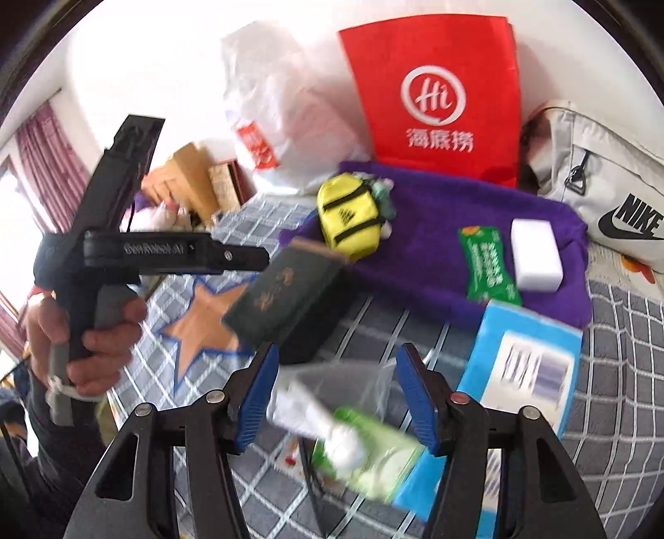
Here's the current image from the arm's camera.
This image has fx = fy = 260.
Checking the white sponge block at (535, 255) against the green packet at (488, 265), the farther from the camera turns out to be the green packet.
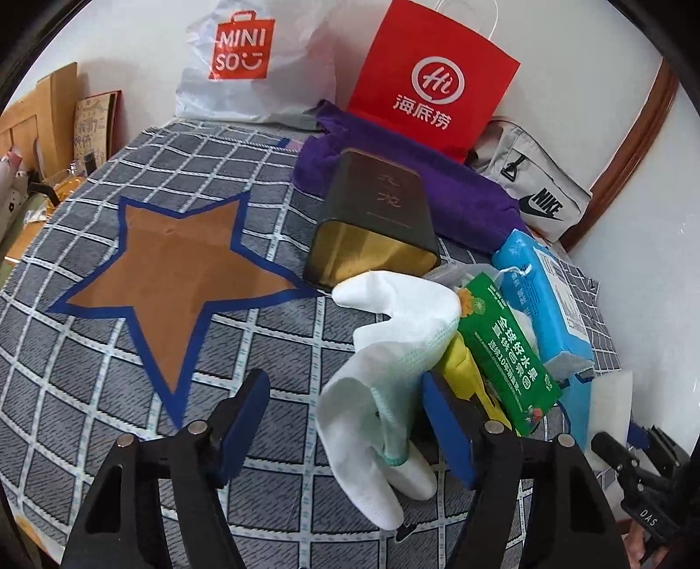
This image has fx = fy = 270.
Checking the grey Nike pouch at (538, 193) against the green packet at (503, 346), the farther from the camera turns out to be the grey Nike pouch.
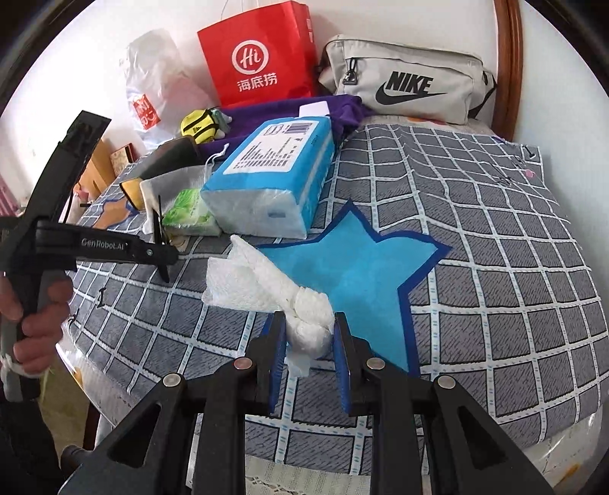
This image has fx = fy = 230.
Checking the grey checked cloth at (495, 267) against the crumpled white paper tissue at (263, 282), the farther from the camera turns out to be the grey checked cloth.
